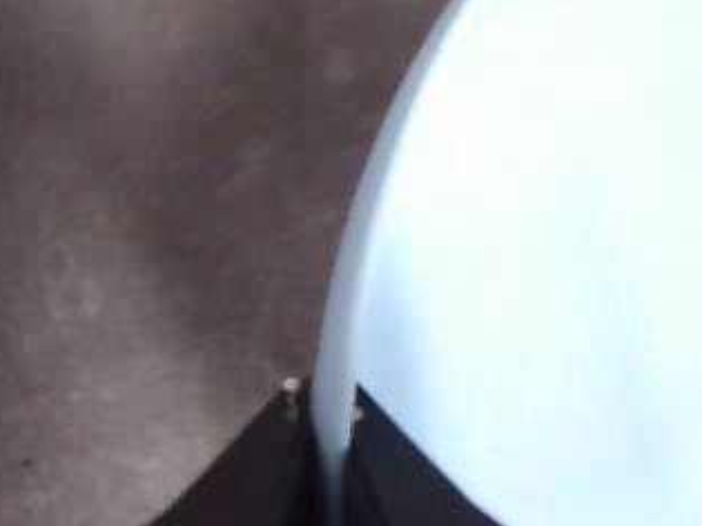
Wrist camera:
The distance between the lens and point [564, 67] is 16.6 cm.
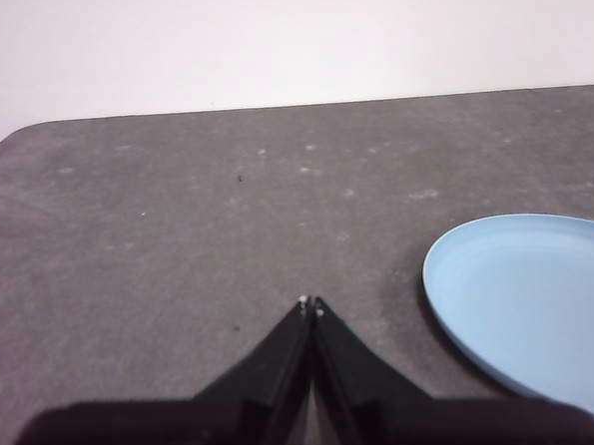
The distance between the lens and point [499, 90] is 79.7 cm.
